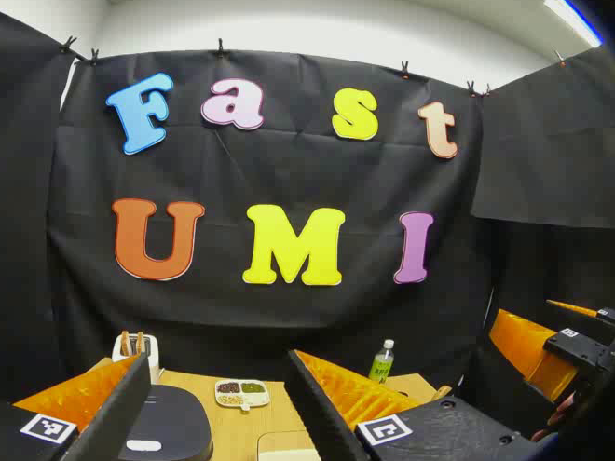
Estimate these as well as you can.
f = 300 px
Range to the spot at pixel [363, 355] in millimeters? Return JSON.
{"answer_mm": 978}
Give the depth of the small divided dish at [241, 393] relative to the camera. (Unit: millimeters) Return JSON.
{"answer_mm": 672}
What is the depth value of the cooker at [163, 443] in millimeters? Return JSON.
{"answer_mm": 273}
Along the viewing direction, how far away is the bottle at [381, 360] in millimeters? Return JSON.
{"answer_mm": 738}
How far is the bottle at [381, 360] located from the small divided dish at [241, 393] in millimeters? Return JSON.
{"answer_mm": 390}
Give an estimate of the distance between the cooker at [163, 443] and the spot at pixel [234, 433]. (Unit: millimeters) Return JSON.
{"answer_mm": 290}
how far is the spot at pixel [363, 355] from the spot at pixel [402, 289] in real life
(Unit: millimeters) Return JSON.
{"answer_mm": 295}
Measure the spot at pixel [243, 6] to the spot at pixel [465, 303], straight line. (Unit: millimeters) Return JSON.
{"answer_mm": 1777}
